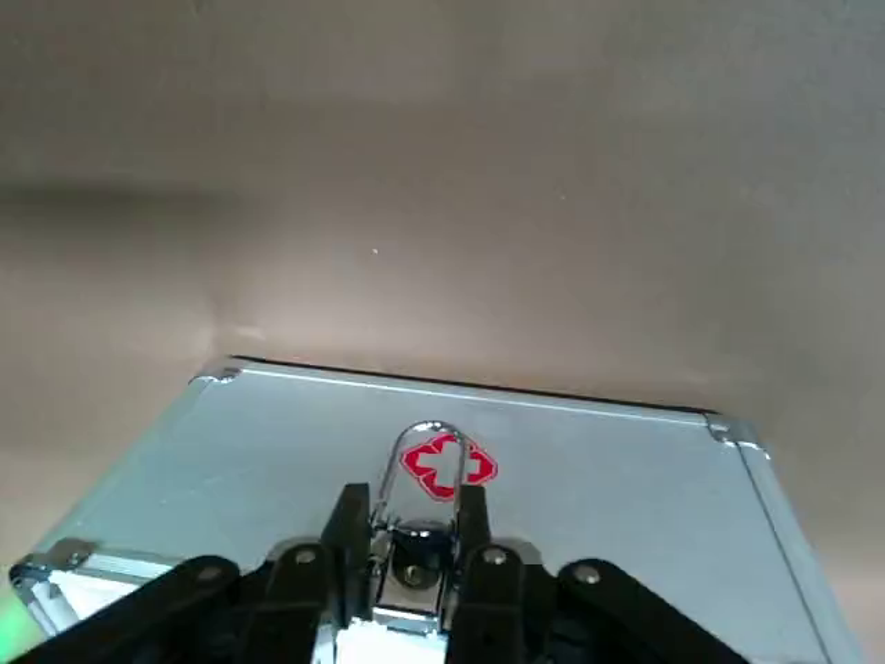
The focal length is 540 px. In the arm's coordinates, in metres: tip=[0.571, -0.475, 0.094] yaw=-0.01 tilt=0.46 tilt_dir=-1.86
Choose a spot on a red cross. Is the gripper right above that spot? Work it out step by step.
Red cross: at (481, 466)
Going straight down, the gripper lands at: (416, 513)
Offset right in the image ≈ 0.015 m
Offset up in the image ≈ -0.017 m, after correcting for the viewing angle (in raw pixels, the point is above the landing spot)
Image right, in the arm's axes = (cos(yaw), sin(yaw)) = (cos(-0.01), sin(-0.01)) = (1.000, -0.010)
Image up, in the arm's axes = (-sin(yaw), cos(yaw)) = (0.010, 1.000)
Move = offset right × image right + offset up × image up = 0.015 × (1.000, -0.010) + (-0.017) × (0.010, 1.000) = (0.015, -0.017) m
New position = tip + move = (0.571, -0.475) + (0.015, -0.017) = (0.586, -0.492) m
Distance to move = √(0.015² + (-0.017)²) = 0.023 m
Lined up (within 0.02 m)? 0.023 ≥ 0.02, so no
